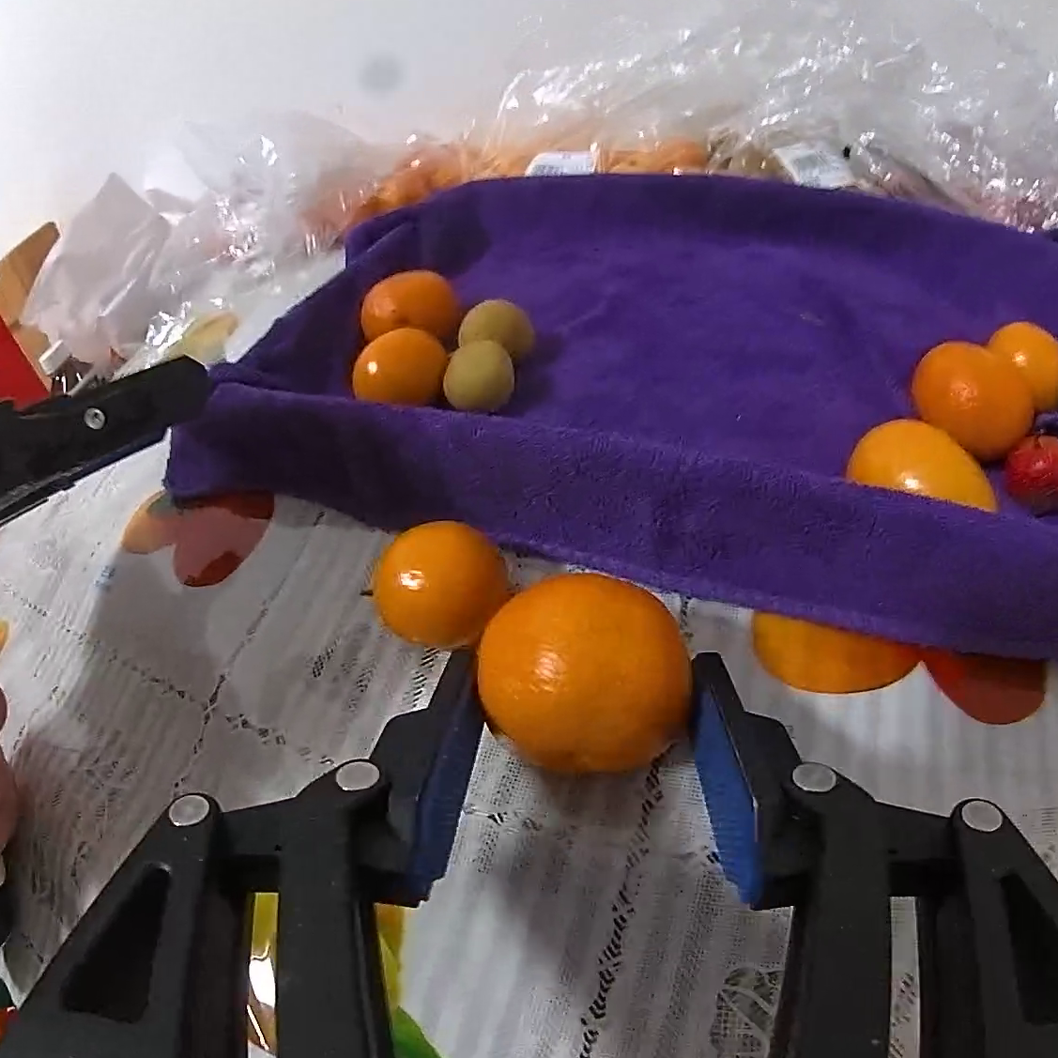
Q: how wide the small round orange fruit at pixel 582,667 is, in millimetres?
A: 41 mm
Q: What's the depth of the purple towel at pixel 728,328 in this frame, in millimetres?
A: 212 mm
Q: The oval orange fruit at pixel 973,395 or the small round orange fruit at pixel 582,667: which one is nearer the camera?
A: the small round orange fruit
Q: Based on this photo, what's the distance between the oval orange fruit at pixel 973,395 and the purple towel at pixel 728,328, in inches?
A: 4.0 in
